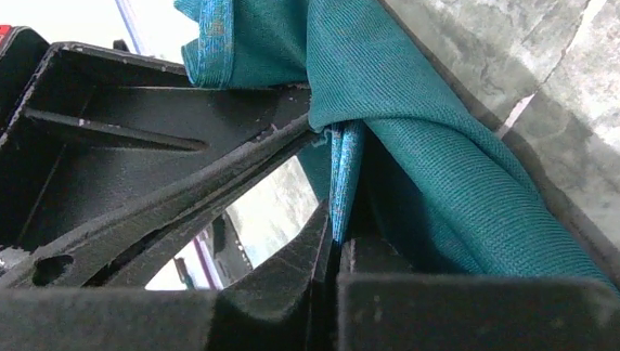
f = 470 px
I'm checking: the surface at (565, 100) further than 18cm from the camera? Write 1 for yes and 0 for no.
0
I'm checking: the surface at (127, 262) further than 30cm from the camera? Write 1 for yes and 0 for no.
0
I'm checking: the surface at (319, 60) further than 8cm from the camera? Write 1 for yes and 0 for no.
1
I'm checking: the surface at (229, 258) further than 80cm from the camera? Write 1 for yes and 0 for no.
0
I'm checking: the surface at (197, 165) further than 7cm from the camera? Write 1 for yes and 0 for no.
1
